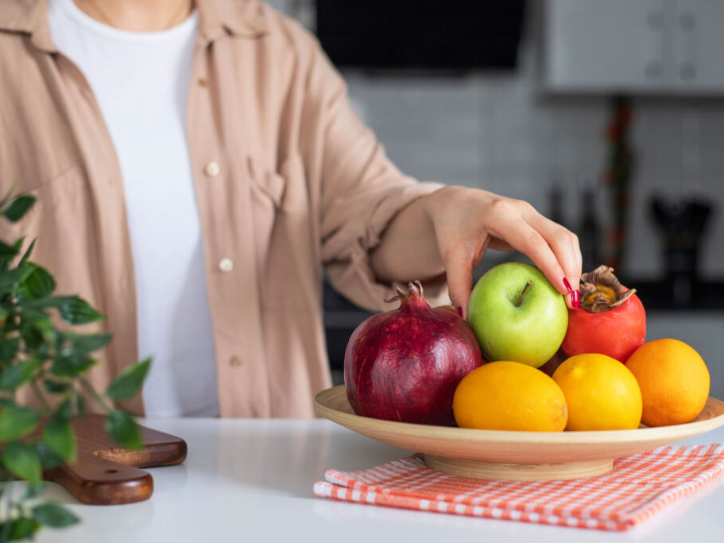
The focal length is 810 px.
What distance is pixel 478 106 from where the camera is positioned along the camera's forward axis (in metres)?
3.15

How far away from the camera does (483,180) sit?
3189 millimetres

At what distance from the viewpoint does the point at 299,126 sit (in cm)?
132

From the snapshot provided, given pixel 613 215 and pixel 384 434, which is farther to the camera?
pixel 613 215

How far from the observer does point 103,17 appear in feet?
4.17

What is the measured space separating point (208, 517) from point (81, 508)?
0.33 feet

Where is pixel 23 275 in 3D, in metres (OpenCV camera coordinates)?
(-0.19, 0.00, 0.46)

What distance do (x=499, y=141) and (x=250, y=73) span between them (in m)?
2.01

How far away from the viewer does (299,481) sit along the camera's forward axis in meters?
0.69

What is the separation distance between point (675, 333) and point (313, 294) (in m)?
1.72

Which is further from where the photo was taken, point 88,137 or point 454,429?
point 88,137

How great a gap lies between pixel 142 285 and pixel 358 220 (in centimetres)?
34

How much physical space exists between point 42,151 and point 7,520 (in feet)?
3.00

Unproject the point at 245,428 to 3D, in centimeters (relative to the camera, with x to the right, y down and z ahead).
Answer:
(-13, 18, 91)

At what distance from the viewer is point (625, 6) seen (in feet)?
9.45

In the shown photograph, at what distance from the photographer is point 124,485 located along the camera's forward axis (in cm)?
62

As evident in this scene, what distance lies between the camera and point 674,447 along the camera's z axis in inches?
30.4

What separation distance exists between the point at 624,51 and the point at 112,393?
287cm

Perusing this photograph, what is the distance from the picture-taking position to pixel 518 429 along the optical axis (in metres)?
0.61

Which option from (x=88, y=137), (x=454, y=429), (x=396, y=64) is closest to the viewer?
(x=454, y=429)

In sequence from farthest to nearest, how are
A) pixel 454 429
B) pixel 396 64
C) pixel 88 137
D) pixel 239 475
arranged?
pixel 396 64, pixel 88 137, pixel 239 475, pixel 454 429

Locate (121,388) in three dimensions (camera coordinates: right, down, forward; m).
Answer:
(-0.11, 0.05, 0.37)

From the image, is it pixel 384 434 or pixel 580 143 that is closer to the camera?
pixel 384 434
